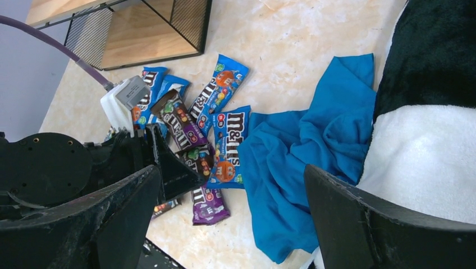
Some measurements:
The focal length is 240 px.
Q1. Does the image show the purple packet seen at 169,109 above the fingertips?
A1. yes

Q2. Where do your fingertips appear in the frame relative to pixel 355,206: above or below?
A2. above

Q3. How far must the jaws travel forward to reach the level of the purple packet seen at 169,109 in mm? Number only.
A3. 227

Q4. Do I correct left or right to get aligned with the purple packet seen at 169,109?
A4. left

